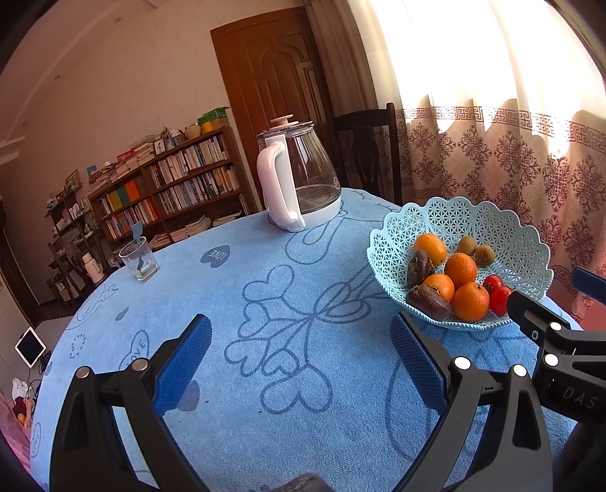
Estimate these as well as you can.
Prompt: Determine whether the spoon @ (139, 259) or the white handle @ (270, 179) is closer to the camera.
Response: white handle

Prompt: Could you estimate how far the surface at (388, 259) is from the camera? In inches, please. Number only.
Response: 10.1

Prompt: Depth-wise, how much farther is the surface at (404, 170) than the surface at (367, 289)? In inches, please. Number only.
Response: 32.1

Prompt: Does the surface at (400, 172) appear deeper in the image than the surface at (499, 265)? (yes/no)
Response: yes

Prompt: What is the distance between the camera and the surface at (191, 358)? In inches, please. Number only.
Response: 3.4

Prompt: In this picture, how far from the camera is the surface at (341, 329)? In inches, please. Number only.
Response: 8.7

